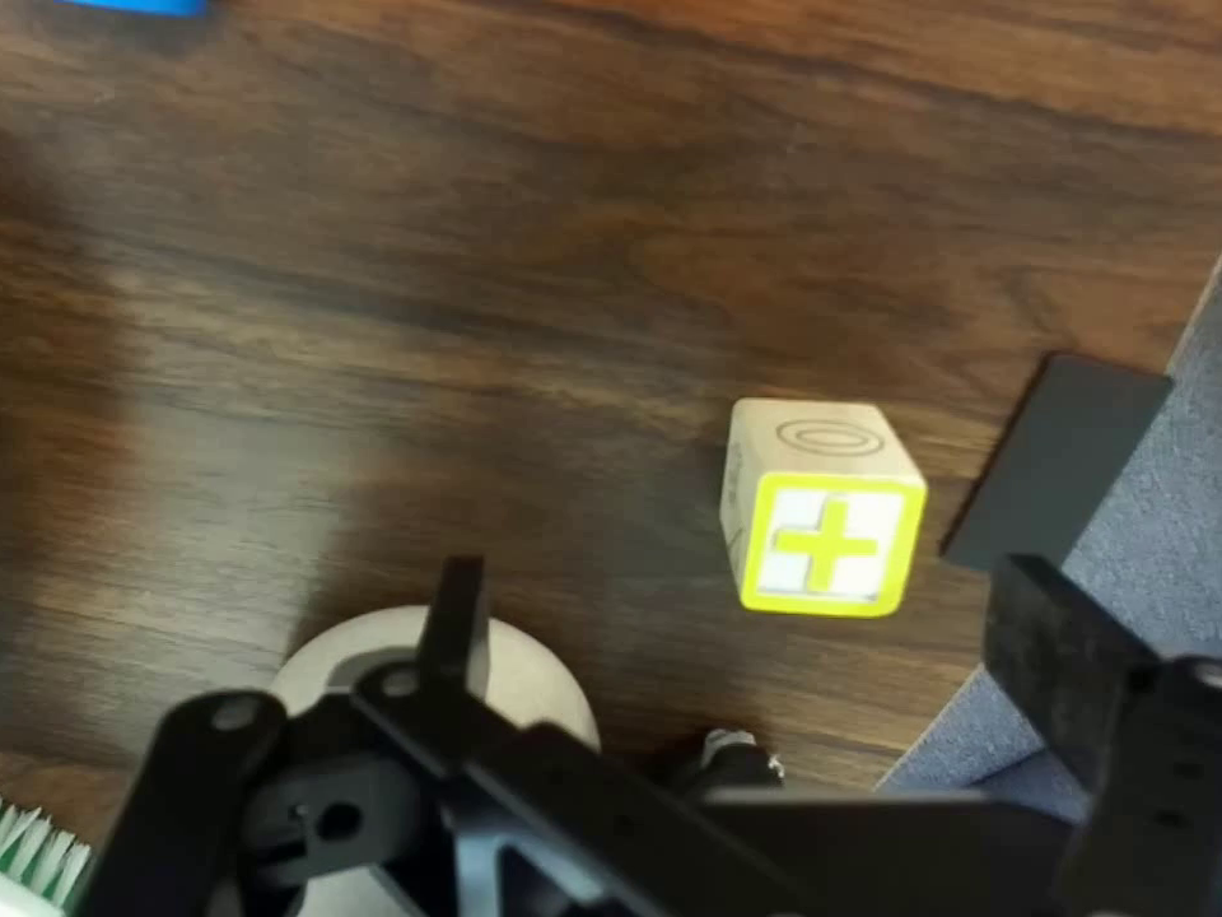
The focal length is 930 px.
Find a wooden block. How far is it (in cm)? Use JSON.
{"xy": [825, 482], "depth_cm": 15.9}
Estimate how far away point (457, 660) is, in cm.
12.5
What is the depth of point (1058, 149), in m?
0.161
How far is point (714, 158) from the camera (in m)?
0.162
